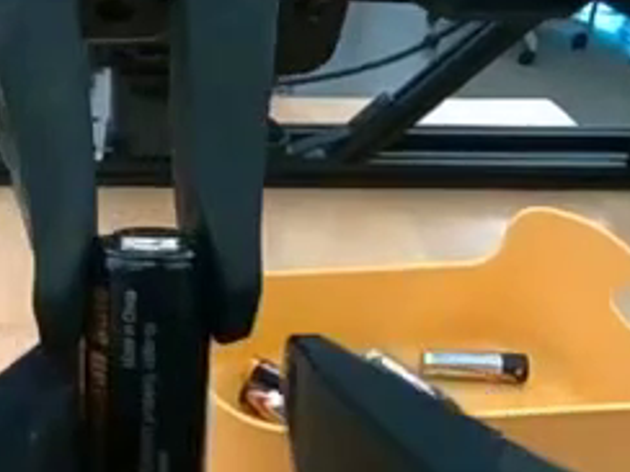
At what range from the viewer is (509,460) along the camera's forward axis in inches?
3.04

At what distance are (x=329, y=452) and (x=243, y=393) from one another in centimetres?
30.6

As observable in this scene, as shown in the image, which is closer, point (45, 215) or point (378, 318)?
point (45, 215)

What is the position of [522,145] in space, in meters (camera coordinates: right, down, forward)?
(0.147, -0.067, 0.668)

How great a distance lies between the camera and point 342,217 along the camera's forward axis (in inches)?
22.61

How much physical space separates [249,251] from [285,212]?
48.2cm

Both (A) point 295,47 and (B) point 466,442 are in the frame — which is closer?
(B) point 466,442

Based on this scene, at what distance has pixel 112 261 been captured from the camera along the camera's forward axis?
0.283 feet

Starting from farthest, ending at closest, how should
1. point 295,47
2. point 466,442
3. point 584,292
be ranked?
1. point 584,292
2. point 295,47
3. point 466,442

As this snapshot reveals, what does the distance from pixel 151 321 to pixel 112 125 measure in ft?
1.69

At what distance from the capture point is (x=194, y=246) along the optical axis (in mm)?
90

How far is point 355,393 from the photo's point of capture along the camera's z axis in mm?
89

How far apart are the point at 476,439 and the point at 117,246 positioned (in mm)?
40

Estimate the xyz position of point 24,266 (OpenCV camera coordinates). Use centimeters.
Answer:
(-17.2, 1.9, 47.6)

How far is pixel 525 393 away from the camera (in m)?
0.43

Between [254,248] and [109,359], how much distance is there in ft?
0.07

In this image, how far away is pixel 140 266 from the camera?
8.7cm

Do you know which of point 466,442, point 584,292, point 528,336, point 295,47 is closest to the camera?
point 466,442

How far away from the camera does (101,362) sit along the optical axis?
0.292 feet

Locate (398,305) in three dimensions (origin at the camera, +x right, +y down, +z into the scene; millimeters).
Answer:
(40, 36, 448)

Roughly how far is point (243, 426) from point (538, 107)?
0.58 m

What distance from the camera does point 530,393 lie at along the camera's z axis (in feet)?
1.41

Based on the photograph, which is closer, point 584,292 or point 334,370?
point 334,370
